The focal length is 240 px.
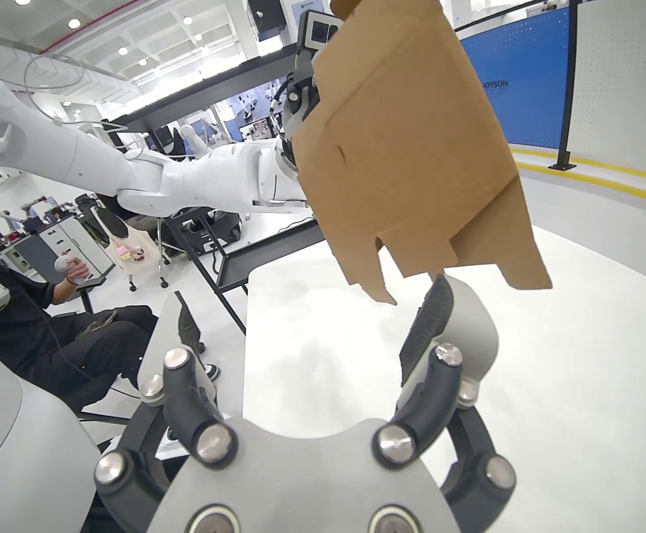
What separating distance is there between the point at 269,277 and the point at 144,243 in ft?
6.26

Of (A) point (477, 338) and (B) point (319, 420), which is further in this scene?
(B) point (319, 420)

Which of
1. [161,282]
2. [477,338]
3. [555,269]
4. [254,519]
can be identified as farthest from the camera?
[161,282]

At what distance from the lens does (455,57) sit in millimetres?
105

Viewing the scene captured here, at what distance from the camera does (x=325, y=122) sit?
162mm

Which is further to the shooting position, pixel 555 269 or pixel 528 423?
pixel 555 269

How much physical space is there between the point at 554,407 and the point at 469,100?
0.30 m

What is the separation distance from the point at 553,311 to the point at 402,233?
1.011ft

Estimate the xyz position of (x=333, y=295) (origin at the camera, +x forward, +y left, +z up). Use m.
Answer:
(0.475, -0.033, -0.063)

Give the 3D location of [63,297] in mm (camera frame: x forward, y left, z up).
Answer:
(889, 966, -128)

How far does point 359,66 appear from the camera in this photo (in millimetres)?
135

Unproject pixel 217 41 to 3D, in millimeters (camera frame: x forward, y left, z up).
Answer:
(4305, 1845, 4185)

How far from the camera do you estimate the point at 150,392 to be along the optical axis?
75 millimetres

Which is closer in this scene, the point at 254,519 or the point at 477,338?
the point at 254,519

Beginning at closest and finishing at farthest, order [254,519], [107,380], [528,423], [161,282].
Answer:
[254,519] → [528,423] → [107,380] → [161,282]

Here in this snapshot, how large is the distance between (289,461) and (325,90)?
187 millimetres

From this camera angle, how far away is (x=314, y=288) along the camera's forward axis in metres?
0.51

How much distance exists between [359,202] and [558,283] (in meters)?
0.37

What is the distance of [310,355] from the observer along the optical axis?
38.1cm

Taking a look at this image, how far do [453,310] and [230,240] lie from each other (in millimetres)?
2314

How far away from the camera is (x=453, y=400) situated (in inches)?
2.61

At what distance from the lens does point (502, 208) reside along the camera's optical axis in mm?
121

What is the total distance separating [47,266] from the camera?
6.389 ft
